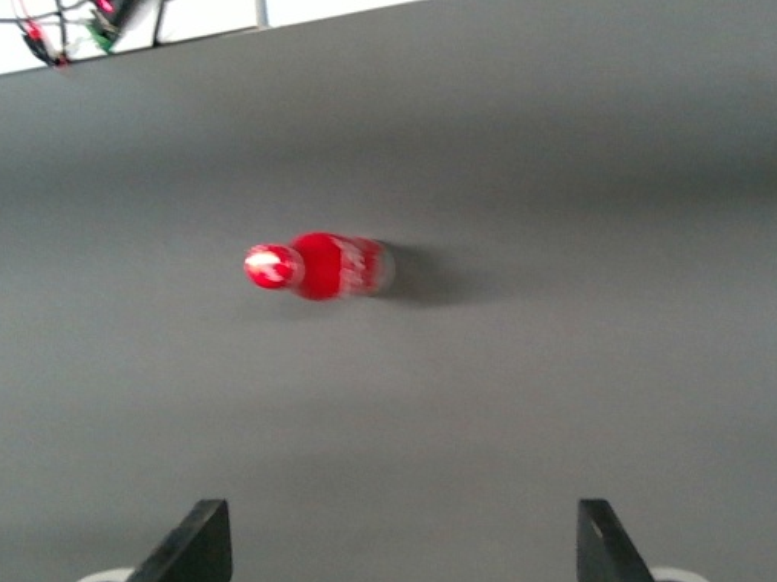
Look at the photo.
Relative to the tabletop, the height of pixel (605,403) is 0.0 centimetres.
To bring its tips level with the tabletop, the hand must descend 36.7 centimetres.
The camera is 51.5 centimetres above the tabletop.
